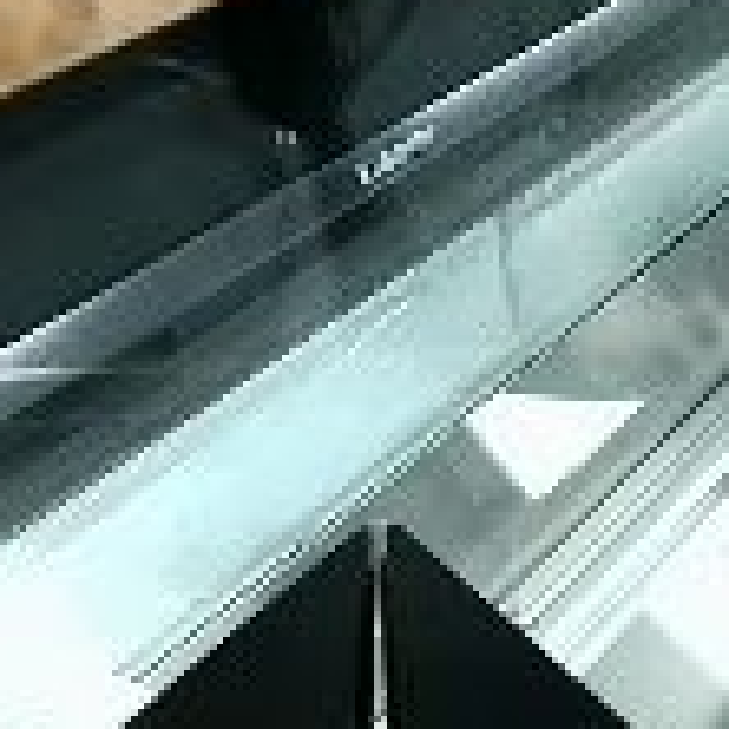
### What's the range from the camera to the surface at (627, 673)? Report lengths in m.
approximately 0.439 meters

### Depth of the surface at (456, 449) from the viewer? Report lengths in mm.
approximately 372 millimeters

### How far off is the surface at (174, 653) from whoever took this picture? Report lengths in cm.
approximately 31.1 centimeters

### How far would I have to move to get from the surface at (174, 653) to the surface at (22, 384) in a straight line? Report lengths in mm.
approximately 62 millimeters

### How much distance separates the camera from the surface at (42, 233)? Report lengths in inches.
approximately 11.6 inches

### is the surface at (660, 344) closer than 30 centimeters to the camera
no

